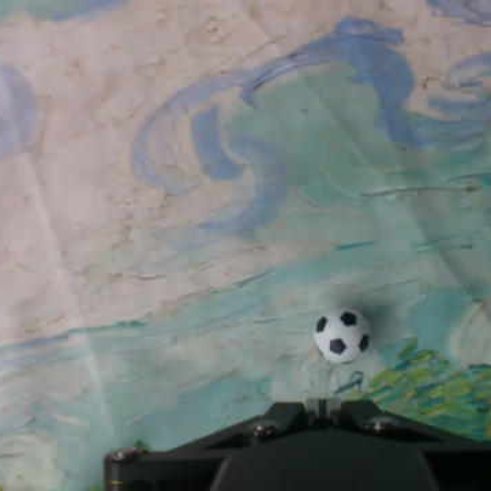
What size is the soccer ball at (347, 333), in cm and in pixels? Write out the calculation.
Actual span ≈ 3.1 cm
Edges: (317, 344), (368, 327)
Span in the image = √((368 − 317)² + (344 − 327)²) = 54 px
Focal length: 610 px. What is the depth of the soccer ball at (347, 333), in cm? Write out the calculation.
Depth = focal length × actual span ÷ span in the image = 610 × 3.1 ÷ 54 = 35.0 cm
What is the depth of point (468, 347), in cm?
39.1
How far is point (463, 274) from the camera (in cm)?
39.2
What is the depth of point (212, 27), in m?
0.395
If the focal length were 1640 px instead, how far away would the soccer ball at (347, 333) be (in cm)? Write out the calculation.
Depth = focal length × actual span ÷ span in the image = 1640 × 3.1 ÷ 54 = 94.1 cm
